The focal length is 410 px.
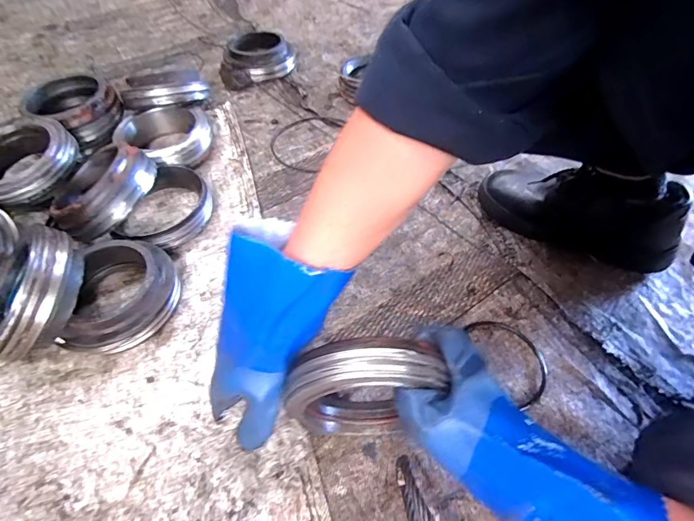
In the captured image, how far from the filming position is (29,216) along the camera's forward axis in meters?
0.645

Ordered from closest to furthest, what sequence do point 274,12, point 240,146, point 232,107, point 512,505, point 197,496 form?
point 512,505, point 197,496, point 240,146, point 232,107, point 274,12

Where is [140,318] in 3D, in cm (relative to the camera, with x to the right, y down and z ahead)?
(-24.7, 6.9, 48.9)

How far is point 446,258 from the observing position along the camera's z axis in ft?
1.885

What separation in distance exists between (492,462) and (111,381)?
42.2 centimetres

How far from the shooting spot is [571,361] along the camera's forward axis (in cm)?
48.3

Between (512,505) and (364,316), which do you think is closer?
(512,505)

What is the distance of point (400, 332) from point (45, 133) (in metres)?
0.617

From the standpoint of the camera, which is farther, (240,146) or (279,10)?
(279,10)

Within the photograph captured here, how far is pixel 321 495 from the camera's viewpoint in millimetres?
400

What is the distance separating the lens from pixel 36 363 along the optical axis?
1.603 feet

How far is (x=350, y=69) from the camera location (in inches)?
33.51

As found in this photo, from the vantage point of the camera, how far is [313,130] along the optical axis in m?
0.764

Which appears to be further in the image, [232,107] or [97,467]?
[232,107]

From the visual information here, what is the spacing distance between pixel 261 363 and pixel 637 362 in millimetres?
434

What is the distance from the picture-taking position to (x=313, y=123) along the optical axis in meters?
0.773

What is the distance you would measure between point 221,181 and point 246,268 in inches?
16.06

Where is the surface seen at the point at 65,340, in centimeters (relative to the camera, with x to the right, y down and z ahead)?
(-33.1, 9.5, 48.2)

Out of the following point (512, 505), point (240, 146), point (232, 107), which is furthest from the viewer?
point (232, 107)

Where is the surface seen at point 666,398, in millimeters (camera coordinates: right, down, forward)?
(351, 151, 450)

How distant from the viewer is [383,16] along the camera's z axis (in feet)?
3.463

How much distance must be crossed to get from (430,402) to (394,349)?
0.167 feet

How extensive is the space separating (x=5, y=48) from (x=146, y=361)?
100.1 cm
